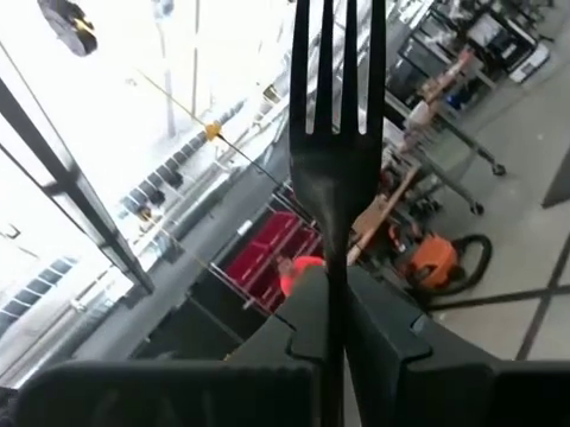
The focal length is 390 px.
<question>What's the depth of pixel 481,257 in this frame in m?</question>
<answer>approx. 2.94 meters</answer>
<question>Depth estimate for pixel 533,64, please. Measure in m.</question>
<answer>approx. 4.94 meters</answer>
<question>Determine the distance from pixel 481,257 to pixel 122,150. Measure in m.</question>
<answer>approx. 3.33 meters</answer>
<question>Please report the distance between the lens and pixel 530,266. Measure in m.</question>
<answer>approx. 2.38 meters</answer>
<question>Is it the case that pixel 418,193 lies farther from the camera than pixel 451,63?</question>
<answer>no</answer>
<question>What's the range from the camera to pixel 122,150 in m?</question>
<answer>approx. 3.71 meters</answer>
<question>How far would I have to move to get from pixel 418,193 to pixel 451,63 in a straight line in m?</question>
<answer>approx. 2.39 meters</answer>
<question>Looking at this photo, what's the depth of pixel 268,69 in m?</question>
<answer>approx. 4.87 meters</answer>
